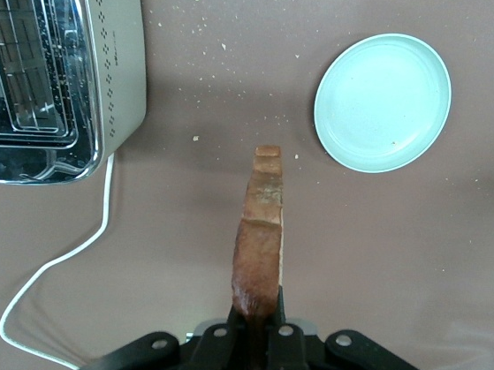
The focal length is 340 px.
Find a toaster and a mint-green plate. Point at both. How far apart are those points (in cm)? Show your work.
Toaster: pixel (71, 85), depth ~ 28.0 cm
Mint-green plate: pixel (383, 98), depth ~ 49.7 cm
Gap across the image ~ 32.4 cm
Depth gap = 49.7 - 28.0 = 21.7 cm
Distance = sqrt(gap across the image**2 + depth gap**2) = sqrt(32.4**2 + 21.7**2) = 39.0 cm
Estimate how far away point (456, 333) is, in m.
0.74
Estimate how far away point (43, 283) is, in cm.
57.4
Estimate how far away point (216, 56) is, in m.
0.45
